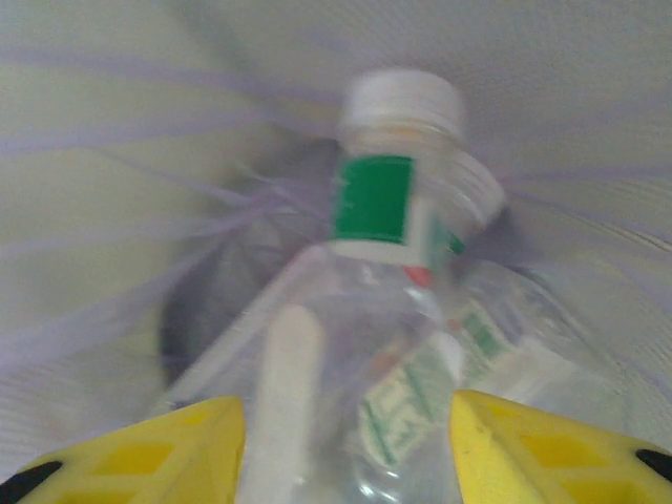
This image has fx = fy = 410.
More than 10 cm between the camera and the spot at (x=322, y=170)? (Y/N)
Y.
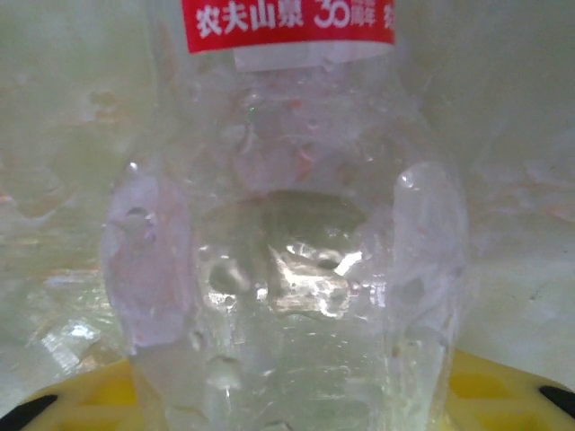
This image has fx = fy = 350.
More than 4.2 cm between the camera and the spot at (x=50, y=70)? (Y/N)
Y.
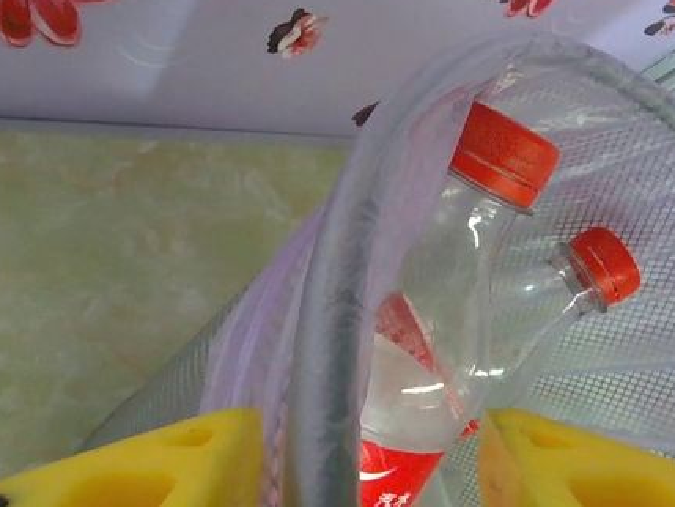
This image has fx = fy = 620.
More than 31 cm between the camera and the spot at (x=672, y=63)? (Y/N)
Y.
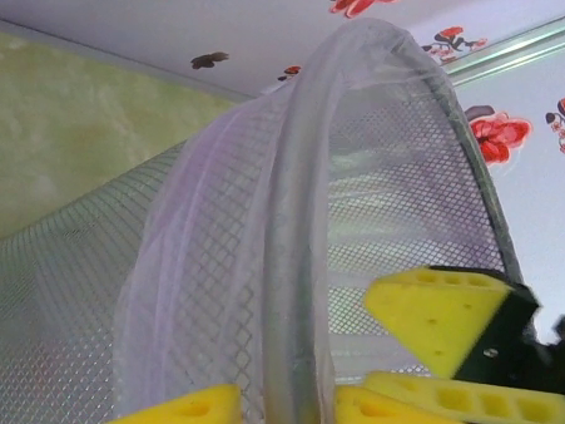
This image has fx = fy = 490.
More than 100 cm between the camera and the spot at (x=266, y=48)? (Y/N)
N.
